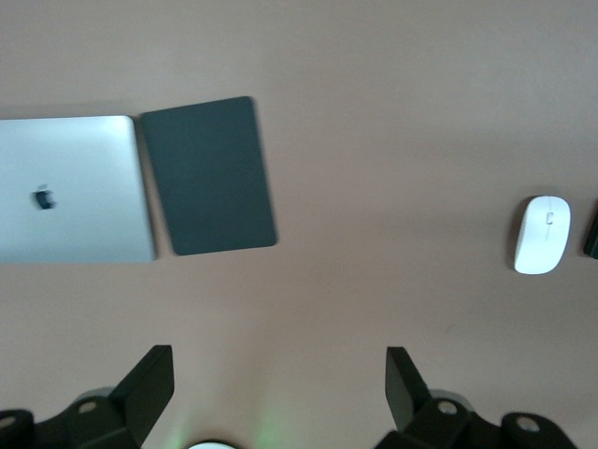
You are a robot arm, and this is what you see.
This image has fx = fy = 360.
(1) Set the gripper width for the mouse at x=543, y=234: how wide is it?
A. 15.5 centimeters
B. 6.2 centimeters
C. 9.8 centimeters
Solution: B.
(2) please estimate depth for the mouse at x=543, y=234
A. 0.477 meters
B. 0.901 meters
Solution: A.
